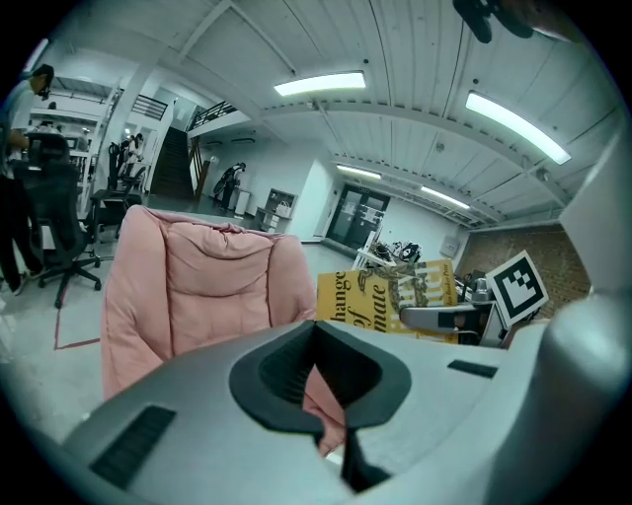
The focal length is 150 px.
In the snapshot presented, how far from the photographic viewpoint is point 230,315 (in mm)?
439

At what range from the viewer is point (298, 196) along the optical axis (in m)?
3.55

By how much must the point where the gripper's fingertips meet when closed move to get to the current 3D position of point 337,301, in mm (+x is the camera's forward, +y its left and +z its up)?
(153, -36, -43)

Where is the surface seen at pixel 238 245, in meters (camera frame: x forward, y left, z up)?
(0.479, 0.256, 0.014)

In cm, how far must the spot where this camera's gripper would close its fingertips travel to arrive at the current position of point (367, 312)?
15.0

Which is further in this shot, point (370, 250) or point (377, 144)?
point (377, 144)

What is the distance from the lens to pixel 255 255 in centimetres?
52.7

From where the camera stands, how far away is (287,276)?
555 mm

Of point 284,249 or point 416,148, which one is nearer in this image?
point 284,249

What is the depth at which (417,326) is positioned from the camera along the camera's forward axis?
16.5cm

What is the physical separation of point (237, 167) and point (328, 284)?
4.59m

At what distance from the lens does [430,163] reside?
231.5 cm

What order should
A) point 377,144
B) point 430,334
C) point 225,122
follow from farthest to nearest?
1. point 225,122
2. point 377,144
3. point 430,334

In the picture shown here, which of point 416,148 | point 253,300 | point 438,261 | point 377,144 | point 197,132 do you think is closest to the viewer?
point 438,261

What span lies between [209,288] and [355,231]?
15.924 feet

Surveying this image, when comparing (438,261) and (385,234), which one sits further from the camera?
(385,234)

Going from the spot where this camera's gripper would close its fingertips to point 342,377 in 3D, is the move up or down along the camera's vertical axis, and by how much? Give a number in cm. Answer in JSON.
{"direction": "down", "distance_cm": 2.5}

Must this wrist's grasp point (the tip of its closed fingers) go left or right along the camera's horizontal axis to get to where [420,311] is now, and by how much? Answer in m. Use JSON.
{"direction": "right", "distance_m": 0.134}

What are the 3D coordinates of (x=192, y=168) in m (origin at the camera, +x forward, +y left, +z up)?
(3.623, 3.868, 2.595)

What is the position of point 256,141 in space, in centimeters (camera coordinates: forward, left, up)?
(386.9, 176.9, 335.2)

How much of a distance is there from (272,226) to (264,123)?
2471 millimetres

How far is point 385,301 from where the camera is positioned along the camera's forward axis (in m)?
0.21

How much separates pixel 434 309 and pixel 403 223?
5.18 metres

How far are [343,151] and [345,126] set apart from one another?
3.607 ft

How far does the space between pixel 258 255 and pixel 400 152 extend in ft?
11.33

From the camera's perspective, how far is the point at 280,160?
11.987 ft

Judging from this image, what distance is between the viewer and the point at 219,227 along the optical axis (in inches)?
18.42
